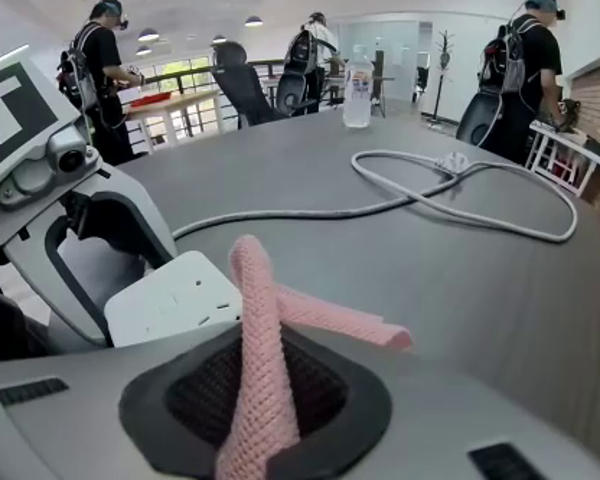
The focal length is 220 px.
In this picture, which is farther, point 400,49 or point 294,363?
point 400,49

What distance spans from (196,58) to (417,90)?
514.3 centimetres

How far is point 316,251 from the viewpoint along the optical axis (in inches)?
8.06

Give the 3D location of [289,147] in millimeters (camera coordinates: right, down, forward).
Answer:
(-18, -183, 408)

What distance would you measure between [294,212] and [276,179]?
3.75 inches

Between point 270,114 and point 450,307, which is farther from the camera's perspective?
point 270,114

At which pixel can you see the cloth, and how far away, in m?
(260, 307), 0.095 m

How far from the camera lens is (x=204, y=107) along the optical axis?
285.0 cm

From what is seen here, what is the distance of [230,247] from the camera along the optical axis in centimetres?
20.5

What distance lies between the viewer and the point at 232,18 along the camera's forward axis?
10.053ft

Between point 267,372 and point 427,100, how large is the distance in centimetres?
566.2

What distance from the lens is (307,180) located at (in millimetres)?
305

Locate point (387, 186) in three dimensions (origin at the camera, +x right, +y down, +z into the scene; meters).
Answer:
(0.124, -0.072, 0.295)

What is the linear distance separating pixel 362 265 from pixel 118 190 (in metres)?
0.216

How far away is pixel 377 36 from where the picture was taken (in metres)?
3.736

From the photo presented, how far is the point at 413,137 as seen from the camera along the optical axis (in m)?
0.474

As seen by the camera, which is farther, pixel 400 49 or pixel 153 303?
pixel 400 49

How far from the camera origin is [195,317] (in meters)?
0.118
